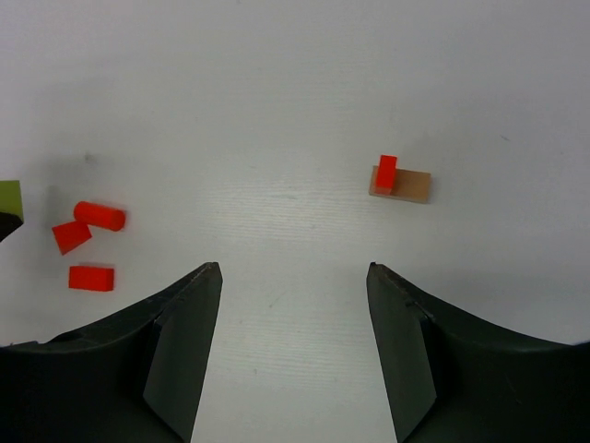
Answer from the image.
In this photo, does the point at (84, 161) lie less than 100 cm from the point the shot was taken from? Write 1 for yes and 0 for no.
1
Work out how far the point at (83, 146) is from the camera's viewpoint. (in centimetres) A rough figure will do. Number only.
42
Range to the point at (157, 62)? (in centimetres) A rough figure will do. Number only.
40
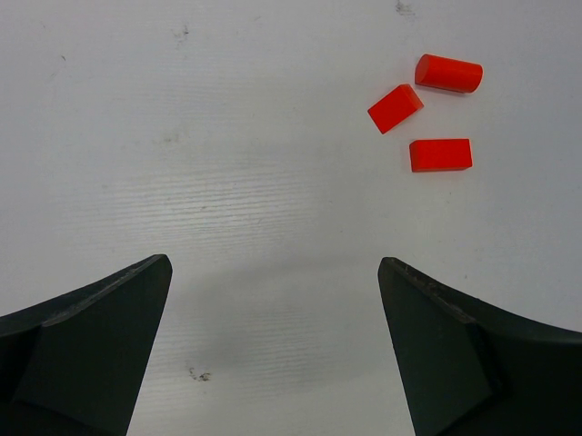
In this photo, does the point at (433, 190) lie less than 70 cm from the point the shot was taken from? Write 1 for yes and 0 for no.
1
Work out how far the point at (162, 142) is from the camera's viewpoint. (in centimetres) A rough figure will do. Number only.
28
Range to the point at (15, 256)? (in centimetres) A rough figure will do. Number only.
26
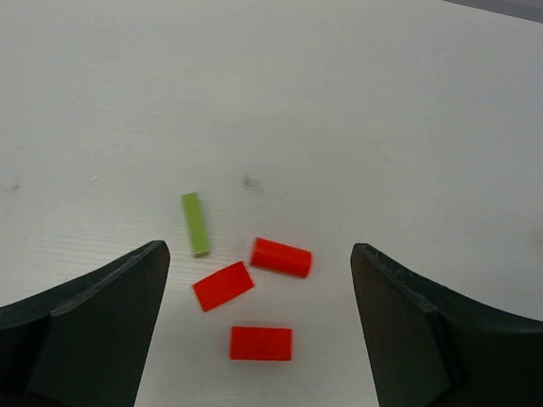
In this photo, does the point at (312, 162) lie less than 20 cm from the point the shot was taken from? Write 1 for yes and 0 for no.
0
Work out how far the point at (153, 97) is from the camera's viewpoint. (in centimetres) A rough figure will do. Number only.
34
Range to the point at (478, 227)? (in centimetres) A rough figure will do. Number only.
37
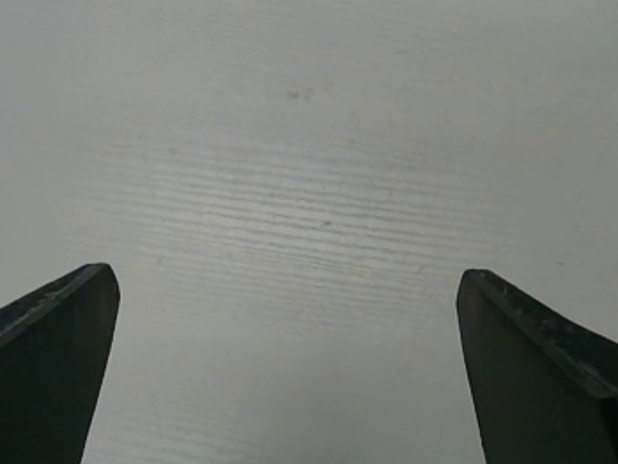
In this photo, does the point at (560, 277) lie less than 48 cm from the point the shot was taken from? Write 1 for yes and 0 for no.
1
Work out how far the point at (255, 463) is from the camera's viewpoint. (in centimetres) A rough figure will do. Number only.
29
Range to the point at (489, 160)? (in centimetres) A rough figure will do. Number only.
30
